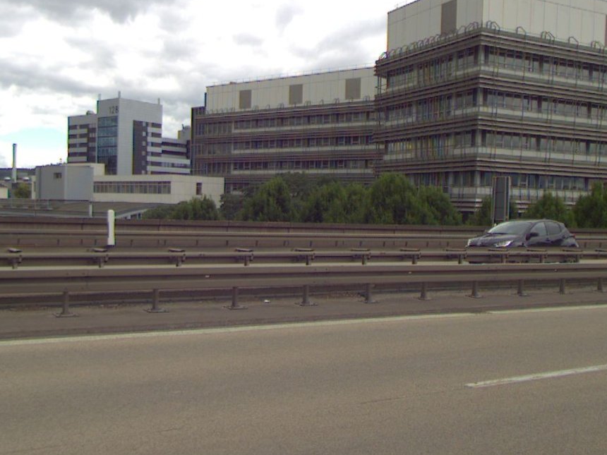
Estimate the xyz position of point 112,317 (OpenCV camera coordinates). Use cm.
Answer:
(-250, 113, 890)

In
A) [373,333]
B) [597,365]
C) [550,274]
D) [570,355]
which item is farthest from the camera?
[550,274]

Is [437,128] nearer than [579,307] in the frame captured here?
No

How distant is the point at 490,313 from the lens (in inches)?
445

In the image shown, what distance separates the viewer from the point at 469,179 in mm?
77709

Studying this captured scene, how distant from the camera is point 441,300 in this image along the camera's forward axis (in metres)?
12.1

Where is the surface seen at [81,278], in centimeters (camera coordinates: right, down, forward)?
(-296, 66, 904)

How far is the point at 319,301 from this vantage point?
36.5ft

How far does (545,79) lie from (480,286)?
2854 inches

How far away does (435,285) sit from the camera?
14038 millimetres

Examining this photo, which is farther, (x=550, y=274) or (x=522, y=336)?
(x=550, y=274)

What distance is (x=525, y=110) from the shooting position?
81.1m

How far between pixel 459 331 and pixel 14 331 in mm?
5639

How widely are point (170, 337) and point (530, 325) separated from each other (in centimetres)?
512

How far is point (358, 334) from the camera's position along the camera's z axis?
29.0 feet

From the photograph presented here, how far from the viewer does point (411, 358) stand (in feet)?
24.6

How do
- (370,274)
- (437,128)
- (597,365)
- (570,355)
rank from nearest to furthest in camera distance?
1. (597,365)
2. (570,355)
3. (370,274)
4. (437,128)

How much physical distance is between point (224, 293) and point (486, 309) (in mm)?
4331

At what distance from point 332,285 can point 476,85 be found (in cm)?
6874

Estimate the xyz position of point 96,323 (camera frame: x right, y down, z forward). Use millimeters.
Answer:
(-2640, 1175, 8644)

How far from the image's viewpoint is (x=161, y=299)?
10.5m

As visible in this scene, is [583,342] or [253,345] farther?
[583,342]

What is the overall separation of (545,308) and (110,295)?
718cm
